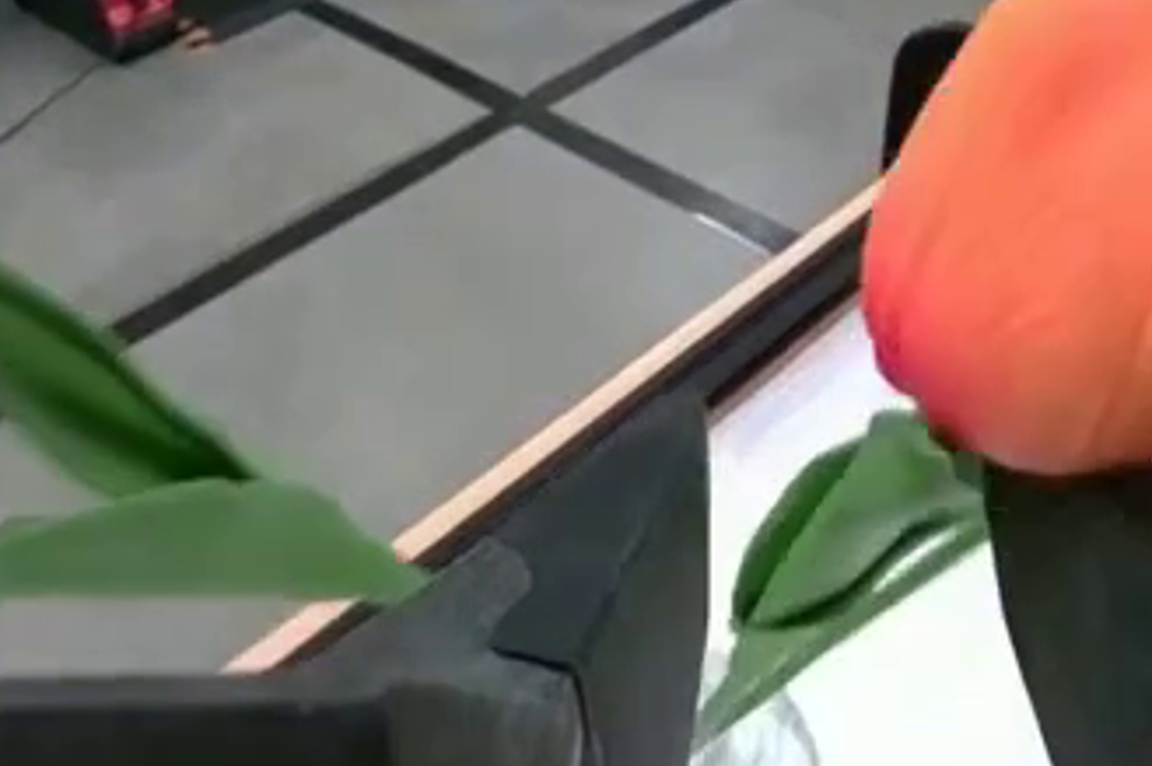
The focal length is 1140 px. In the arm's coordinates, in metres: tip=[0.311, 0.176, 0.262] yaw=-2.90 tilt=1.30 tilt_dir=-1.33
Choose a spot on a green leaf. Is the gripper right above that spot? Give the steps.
Green leaf: at (197, 536)
Spot straight below the gripper: (848, 449)
Error right in the image ~ -0.080 m
Error up in the image ~ 0.018 m (measured parallel to the ground, though from here the point appears below the landing spot)
Image right, in the arm's axes = (cos(yaw), sin(yaw)) = (cos(-2.90), sin(-2.90)) = (-0.971, -0.239)
Image up, in the arm's axes = (-sin(yaw), cos(yaw)) = (0.239, -0.971)
Move = error right * image right + error up * image up = -0.080 * (-0.971, -0.239) + 0.018 * (0.239, -0.971) = (0.082, 0.002) m
New position = tip + move = (0.311, 0.176) + (0.082, 0.002) = (0.393, 0.178) m
Length of the move = sqrt(0.082**2 + 0.002**2) = 0.082 m
Lined up (within 0.02 m)? 0.082 >= 0.02, so no
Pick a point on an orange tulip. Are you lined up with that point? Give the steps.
Orange tulip: at (1118, 218)
Spot straight below the gripper: (848, 449)
Error right in the image ~ 0.016 m
Error up in the image ~ -0.012 m (measured parallel to the ground, though from here the point appears above the landing spot)
Image right, in the arm's axes = (cos(yaw), sin(yaw)) = (cos(-2.90), sin(-2.90)) = (-0.971, -0.239)
Image up, in the arm's axes = (-sin(yaw), cos(yaw)) = (0.239, -0.971)
Move = error right * image right + error up * image up = 0.016 * (-0.971, -0.239) + (-0.012) * (0.239, -0.971) = (-0.018, 0.008) m
New position = tip + move = (0.311, 0.176) + (-0.018, 0.008) = (0.293, 0.184) m
Length of the move = sqrt((-0.018)**2 + 0.008**2) = 0.01970 m
Lined up (within 0.02 m)? 0.01970 < 0.02, so yes
